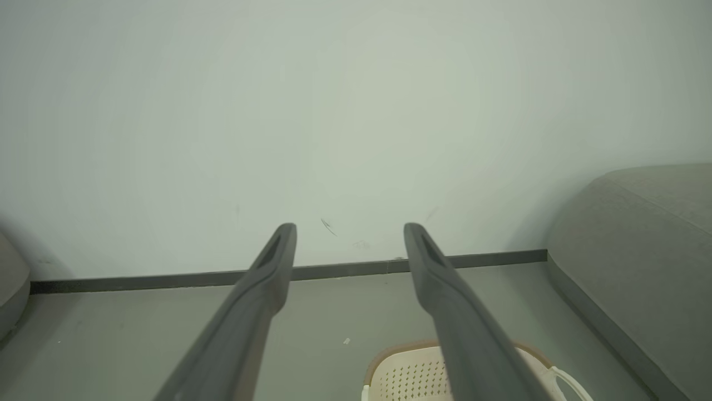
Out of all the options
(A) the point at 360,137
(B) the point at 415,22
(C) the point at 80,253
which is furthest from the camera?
(C) the point at 80,253

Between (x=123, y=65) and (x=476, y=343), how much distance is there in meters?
0.636

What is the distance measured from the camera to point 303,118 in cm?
52.8

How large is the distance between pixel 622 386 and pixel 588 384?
2.64 inches

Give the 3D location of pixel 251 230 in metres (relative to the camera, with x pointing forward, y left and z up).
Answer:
(0.656, 0.247, -0.088)

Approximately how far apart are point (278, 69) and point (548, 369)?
0.639 meters

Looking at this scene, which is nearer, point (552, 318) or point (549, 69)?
point (549, 69)

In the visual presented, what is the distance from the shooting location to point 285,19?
1.448 ft

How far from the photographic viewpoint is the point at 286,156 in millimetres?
565

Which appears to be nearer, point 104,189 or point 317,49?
point 317,49

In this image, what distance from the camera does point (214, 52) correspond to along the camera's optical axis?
458 millimetres

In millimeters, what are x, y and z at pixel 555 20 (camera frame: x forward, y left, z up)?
(463, -358, 309)

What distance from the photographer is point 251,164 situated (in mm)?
569

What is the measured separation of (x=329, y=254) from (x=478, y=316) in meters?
0.664

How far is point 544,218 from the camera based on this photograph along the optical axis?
70.4 cm

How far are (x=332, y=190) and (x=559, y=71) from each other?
513 mm

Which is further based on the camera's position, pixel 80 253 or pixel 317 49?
pixel 80 253

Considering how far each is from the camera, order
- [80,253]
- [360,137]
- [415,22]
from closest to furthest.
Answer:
[415,22], [360,137], [80,253]

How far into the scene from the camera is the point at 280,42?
458 millimetres

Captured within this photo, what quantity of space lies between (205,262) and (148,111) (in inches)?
15.17

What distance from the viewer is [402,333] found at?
23.14 inches

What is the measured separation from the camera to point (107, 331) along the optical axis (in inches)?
22.71

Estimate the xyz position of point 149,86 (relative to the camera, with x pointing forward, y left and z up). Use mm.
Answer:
(477, 366, 194)
